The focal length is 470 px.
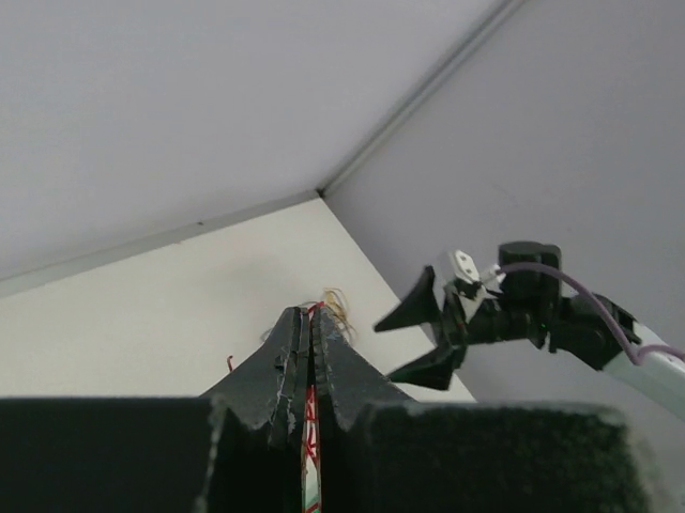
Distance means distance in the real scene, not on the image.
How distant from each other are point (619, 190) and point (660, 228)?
0.279 ft

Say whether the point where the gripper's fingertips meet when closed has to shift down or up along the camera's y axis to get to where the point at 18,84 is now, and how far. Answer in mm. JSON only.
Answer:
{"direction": "up", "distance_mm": 139}

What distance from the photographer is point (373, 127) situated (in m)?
0.914

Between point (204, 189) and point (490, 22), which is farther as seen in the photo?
point (490, 22)

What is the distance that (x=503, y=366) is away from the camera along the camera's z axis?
96.4cm

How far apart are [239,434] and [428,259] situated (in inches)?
37.59

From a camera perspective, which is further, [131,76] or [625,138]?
[625,138]

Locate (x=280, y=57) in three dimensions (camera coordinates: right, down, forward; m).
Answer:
(-0.067, -0.217, 0.502)

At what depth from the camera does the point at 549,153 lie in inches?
31.85

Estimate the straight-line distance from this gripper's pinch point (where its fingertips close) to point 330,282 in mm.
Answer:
713

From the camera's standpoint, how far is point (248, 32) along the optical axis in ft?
1.409

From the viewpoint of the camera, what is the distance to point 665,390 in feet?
1.631

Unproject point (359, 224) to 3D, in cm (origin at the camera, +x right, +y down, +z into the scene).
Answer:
(3.5, -7.0, 103.3)

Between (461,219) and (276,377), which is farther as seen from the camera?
(461,219)

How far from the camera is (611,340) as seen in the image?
509 mm

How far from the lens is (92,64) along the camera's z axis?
0.337 meters

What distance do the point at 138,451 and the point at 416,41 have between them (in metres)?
0.760

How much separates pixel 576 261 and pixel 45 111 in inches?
32.10

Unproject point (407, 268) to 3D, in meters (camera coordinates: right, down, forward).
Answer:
(0.136, 0.026, 1.002)

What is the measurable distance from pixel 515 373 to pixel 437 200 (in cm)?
38.6

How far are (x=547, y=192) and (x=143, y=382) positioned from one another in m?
0.709

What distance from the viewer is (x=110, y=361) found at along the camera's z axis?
51.6 cm

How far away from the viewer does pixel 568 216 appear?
82.1 cm

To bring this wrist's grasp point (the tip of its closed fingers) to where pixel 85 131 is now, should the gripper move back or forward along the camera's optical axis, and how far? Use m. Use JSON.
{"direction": "forward", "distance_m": 0.245}

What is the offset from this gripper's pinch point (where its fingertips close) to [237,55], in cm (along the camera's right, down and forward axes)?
(-9.3, -21.5, 29.7)

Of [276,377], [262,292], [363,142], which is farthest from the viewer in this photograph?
[363,142]

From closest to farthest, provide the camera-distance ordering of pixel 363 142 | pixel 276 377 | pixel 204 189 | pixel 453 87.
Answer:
pixel 276 377 < pixel 204 189 < pixel 453 87 < pixel 363 142
